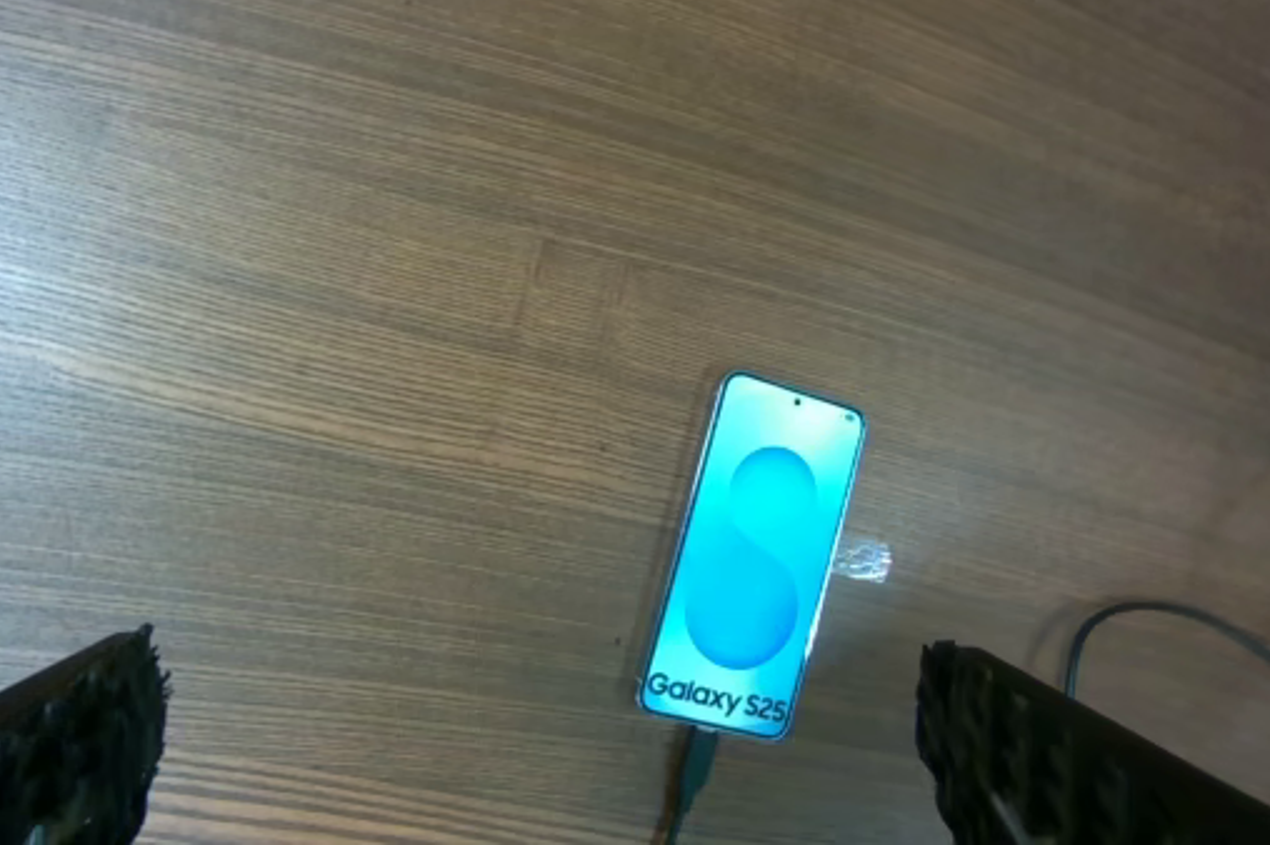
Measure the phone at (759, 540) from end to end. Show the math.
Real span: about 14.6 cm
Edges: (710, 725), (799, 390)
Span in pixels = sqrt((799 - 710)^2 + (725 - 390)^2) = 347 px
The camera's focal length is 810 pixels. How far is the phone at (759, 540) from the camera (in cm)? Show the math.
Depth = focal length * real span / span in pixels = 810 * 14.6 / 347 = 34.1 cm
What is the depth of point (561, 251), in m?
0.332
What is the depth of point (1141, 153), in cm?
40.6
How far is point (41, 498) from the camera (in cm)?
28.4
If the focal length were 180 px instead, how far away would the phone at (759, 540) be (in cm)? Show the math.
Depth = focal length * real span / span in pixels = 180 * 14.6 / 347 = 7.6 cm
